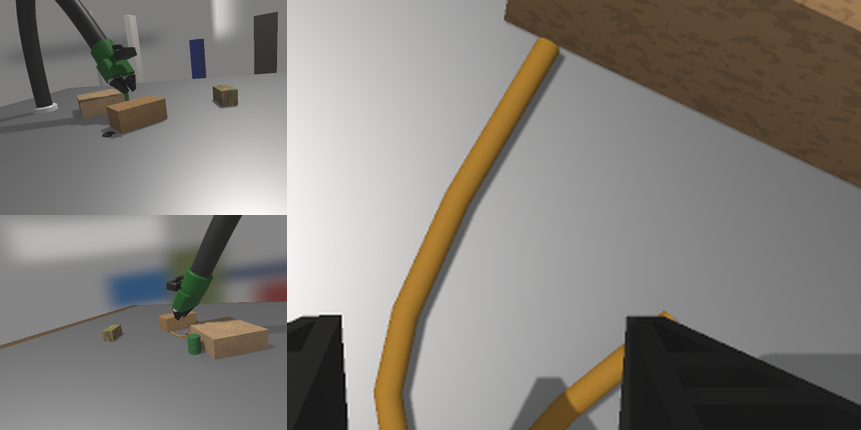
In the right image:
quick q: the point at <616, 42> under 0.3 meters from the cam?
yes
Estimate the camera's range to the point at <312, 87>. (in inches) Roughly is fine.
6 inches
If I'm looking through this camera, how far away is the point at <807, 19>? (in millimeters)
117 millimeters
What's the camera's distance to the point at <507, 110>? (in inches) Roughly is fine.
6 inches
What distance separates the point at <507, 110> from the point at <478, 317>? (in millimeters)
38 millimeters
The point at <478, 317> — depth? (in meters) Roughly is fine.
0.15 meters
